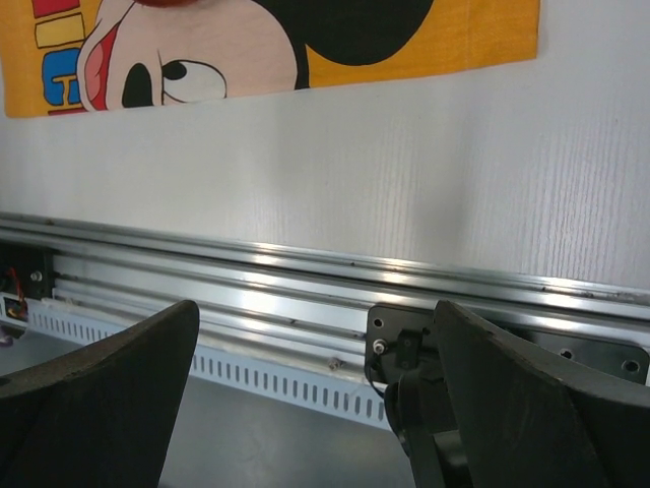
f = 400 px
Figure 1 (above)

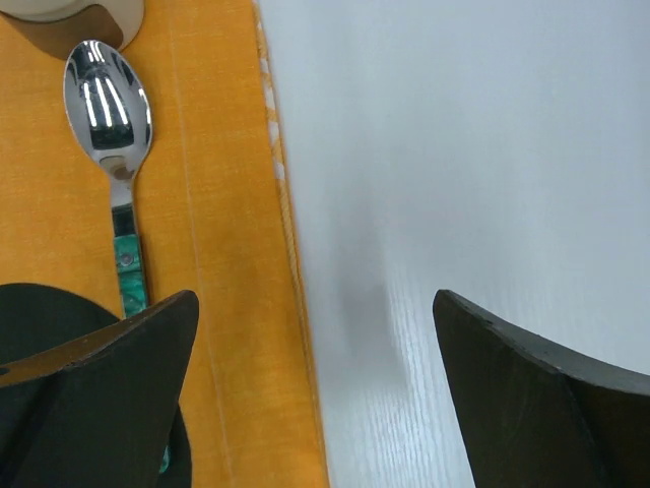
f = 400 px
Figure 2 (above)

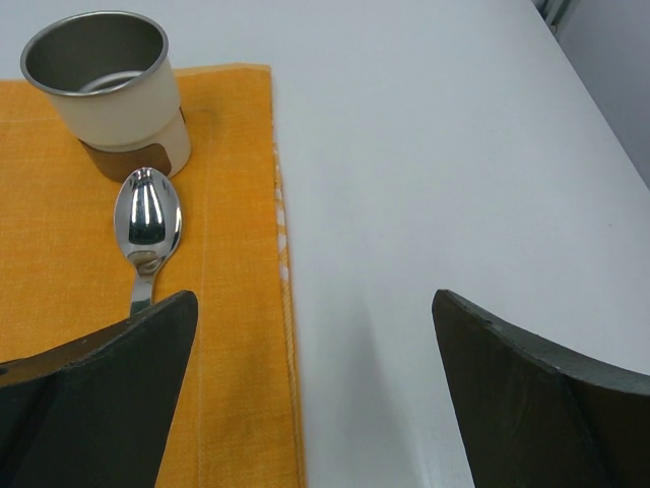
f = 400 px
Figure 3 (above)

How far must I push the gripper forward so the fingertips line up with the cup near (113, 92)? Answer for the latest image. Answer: 4.6 inches.
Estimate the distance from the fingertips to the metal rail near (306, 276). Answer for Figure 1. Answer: 8.6 inches.
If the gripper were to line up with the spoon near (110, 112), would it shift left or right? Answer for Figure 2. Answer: Left.
